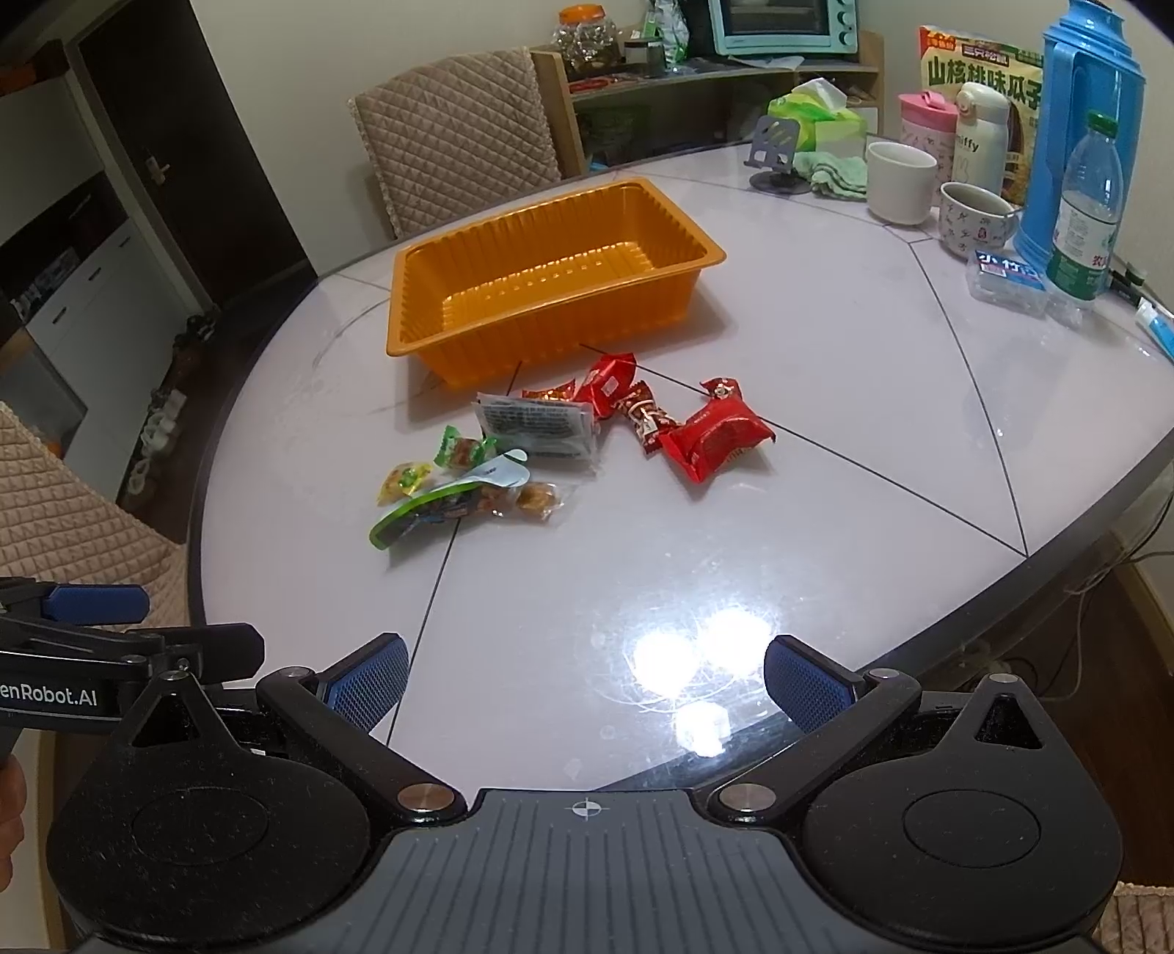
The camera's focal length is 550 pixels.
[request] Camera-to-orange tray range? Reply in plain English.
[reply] Maybe 53.0 centimeters.
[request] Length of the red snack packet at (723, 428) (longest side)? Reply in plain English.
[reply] That's around 6.0 centimeters.
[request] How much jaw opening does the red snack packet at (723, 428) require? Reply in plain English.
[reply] My estimate is 3.6 centimeters.
